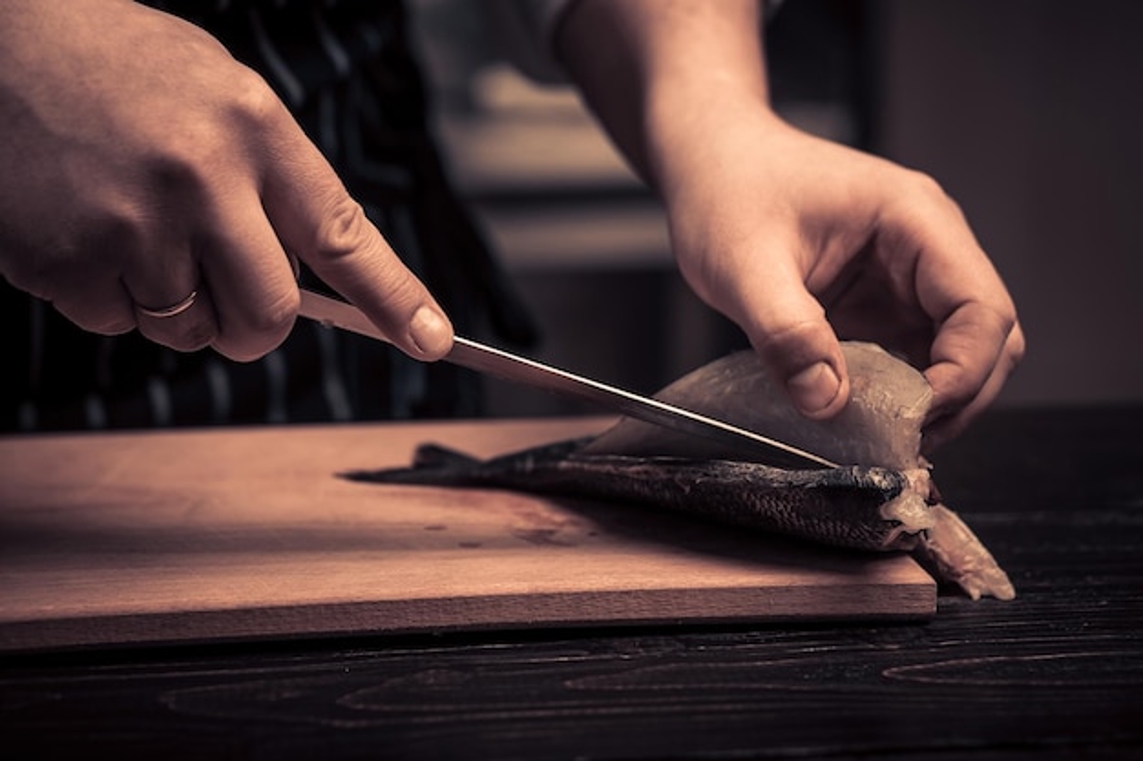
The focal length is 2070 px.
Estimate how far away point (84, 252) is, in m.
0.706
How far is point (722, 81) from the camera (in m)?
0.945
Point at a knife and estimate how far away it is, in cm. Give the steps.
Position in the image: (565, 384)
Edges: (302, 303), (835, 464)
Size in the image = sqrt((835 - 302)^2 + (464 - 303)^2) = 557 px
Real size ≈ 21.0 cm
Depth = focal length * real size / size in the image = 2070 * 21.0 / 557 = 78.0 cm
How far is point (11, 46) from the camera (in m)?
0.702
